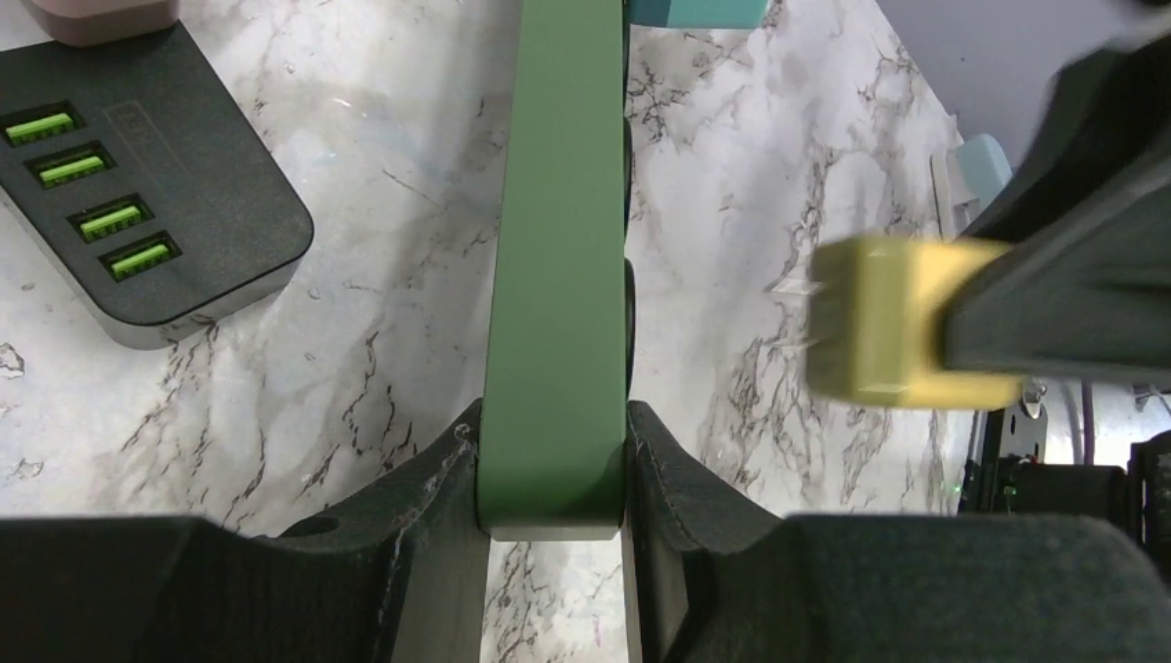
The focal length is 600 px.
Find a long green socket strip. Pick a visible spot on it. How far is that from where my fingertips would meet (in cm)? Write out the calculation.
Where the fingertips would meet: pixel (561, 414), depth ≈ 14.9 cm
Long green socket strip: pixel (550, 496), depth ≈ 11.2 cm
Ahead = object depth − fingertip depth = 11.2 − 14.9 = -3.7 cm
Right of the fingertips ≈ 0.0 cm
Down from the fingertips ≈ 1.1 cm
Total distance = √(ahead² + right² + down²) = √((-3.7)² + 0.0² + 1.1²) = 3.9 cm
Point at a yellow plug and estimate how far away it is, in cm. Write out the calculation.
Location: (888, 279)
Edge pixels: (913, 406), (918, 240)
Size in pixels = √((918 − 913)² + (406 − 240)²) = 166 px
Physical size ≈ 3.8 cm
Depth = focal length × physical size / size in pixels = 600 × 3.8 / 166 = 13.7 cm
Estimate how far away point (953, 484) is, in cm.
38.0
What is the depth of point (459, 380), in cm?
19.7
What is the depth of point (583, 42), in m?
0.15
